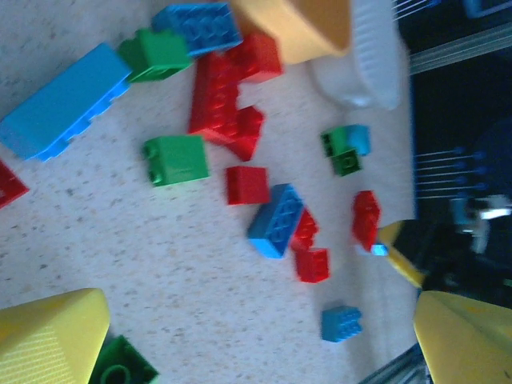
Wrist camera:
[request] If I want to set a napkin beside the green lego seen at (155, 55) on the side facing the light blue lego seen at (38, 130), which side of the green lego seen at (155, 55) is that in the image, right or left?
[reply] left
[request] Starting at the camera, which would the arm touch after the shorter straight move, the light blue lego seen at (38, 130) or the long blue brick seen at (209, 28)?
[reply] the light blue lego
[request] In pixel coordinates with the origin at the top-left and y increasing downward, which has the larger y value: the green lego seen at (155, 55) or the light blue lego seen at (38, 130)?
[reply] the light blue lego
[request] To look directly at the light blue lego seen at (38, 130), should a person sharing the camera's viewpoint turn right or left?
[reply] left
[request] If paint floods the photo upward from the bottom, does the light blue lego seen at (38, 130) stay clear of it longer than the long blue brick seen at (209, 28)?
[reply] no
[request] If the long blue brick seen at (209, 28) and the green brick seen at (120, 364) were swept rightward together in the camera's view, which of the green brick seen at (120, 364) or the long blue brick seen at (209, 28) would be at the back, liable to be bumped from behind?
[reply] the green brick
